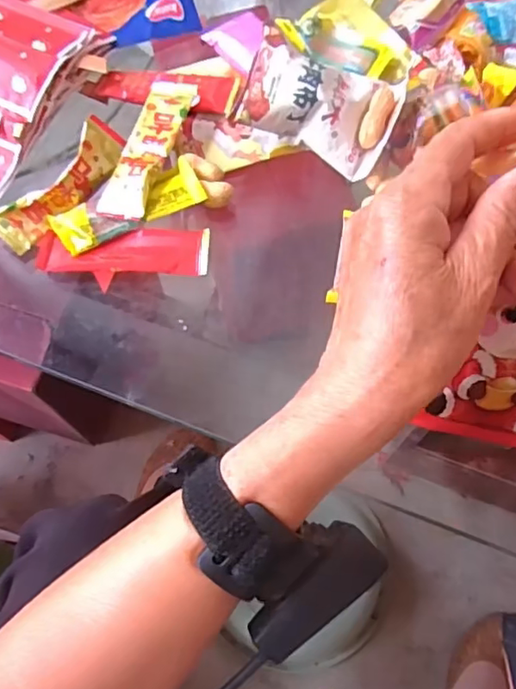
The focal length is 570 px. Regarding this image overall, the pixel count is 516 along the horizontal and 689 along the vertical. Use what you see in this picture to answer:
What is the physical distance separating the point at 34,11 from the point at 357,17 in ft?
0.777

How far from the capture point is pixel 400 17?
0.430m

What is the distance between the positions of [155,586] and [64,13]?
43.1cm

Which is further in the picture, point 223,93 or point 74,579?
point 223,93

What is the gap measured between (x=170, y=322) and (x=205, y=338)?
2.4 cm

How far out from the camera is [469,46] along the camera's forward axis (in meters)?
0.411

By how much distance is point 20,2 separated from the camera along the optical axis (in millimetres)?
449

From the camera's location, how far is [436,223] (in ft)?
0.740

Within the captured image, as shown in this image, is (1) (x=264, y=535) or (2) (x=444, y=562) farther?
(2) (x=444, y=562)

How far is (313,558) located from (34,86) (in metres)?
0.361

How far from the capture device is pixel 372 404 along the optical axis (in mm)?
219

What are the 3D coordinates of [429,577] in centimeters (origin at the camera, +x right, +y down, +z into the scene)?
(22.8, 30.9, 72.4)

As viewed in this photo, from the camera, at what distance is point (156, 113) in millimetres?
404

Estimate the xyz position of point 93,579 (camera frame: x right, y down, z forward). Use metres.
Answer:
(-0.070, 0.100, 0.233)

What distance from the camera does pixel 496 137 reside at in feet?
0.836

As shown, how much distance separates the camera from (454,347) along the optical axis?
0.720 feet

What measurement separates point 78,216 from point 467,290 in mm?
265

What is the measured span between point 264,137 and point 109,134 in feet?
0.346

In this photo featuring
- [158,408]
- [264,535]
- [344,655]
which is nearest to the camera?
[264,535]

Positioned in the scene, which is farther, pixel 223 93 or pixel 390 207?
pixel 223 93

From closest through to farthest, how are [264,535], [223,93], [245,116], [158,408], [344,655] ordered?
[264,535], [158,408], [245,116], [223,93], [344,655]

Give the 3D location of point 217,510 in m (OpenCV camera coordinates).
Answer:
(-0.016, 0.066, 0.221)

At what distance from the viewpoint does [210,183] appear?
386 mm
